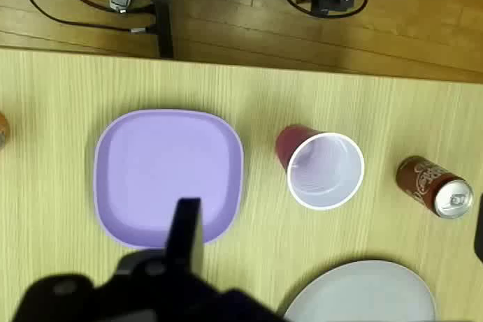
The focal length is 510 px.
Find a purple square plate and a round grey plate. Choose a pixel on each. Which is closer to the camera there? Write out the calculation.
Purple square plate: pixel (170, 177), depth: about 66.6 cm
Round grey plate: pixel (365, 295), depth: about 77.9 cm
Compare the depths: 66.6 < 77.9
Closer to the camera: purple square plate
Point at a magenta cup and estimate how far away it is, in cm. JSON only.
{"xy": [326, 170], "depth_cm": 65.0}
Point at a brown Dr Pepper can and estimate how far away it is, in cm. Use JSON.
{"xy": [426, 181], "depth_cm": 66.8}
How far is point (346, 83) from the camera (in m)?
0.68
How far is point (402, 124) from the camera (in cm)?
71.7
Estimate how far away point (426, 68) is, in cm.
148.8
